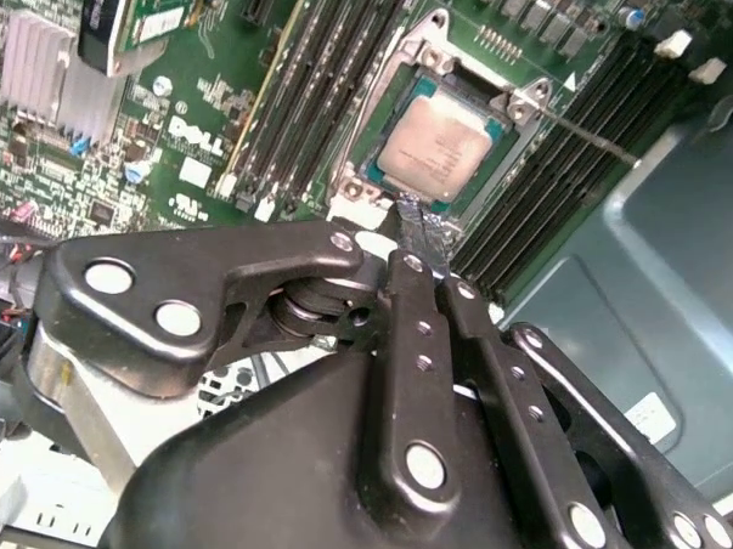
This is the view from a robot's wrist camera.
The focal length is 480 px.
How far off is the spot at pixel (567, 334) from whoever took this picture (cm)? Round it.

23 centimetres

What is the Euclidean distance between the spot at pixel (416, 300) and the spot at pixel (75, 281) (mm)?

63 millimetres

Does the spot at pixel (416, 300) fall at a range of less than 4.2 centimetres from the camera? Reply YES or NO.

NO

